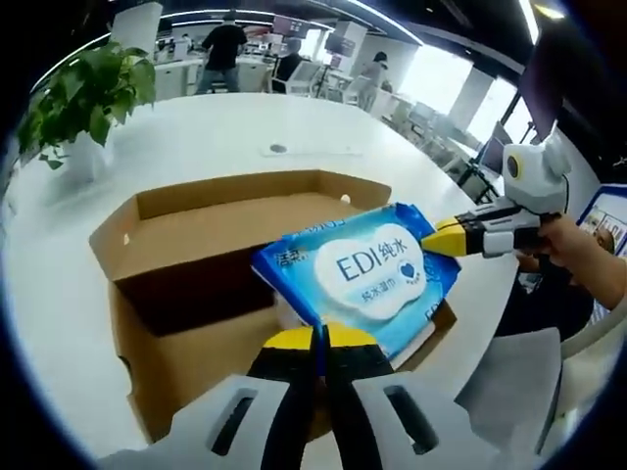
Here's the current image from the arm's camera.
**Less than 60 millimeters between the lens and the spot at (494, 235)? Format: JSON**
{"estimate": false}

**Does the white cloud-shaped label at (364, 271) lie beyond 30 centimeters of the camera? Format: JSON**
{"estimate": false}

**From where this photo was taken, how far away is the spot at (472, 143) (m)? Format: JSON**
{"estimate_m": 3.29}

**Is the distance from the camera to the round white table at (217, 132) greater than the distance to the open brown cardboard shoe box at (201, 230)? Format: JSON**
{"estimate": true}

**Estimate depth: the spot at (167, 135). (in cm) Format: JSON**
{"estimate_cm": 38}

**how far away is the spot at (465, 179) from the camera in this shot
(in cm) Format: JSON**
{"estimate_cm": 85}

